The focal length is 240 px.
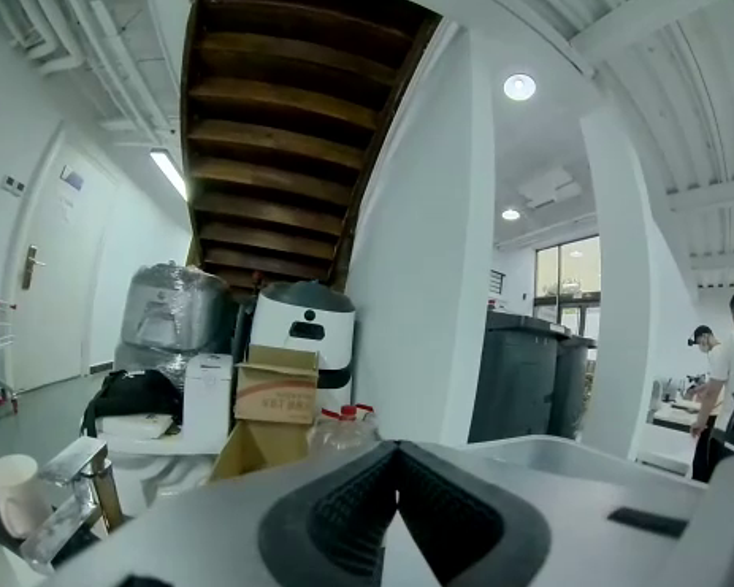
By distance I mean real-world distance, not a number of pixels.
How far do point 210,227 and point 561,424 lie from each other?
2843 millimetres

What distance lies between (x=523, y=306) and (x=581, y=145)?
13.562ft

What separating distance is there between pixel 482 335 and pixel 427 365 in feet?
0.603

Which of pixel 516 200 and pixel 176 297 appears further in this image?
pixel 516 200

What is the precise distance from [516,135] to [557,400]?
4904 millimetres

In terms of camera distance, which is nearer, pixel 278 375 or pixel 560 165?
pixel 278 375

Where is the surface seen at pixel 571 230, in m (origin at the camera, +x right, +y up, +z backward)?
(5.175, 1.811, -4.856)

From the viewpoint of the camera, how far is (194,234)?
69.90 inches

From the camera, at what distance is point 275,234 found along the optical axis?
1.971 meters

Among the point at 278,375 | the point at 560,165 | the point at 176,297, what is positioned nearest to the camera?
the point at 278,375

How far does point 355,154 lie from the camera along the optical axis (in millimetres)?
1492

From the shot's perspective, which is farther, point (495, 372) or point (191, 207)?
point (191, 207)

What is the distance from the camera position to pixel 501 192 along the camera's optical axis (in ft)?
17.018

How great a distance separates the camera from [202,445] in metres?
0.677

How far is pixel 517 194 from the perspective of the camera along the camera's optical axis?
5.048 meters

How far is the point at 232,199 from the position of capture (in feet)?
5.551

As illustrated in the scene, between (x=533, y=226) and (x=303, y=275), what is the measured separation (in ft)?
20.678

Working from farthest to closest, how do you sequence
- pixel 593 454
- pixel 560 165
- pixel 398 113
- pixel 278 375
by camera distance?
1. pixel 560 165
2. pixel 398 113
3. pixel 278 375
4. pixel 593 454

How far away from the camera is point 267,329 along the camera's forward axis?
1085 millimetres

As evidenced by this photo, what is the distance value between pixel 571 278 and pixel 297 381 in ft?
22.208

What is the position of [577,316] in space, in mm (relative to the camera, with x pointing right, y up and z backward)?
(5207, -423, -4588)

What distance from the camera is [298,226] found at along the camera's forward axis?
5.970 ft

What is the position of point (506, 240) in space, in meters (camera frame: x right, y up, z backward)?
(3.854, 1.596, -6.025)
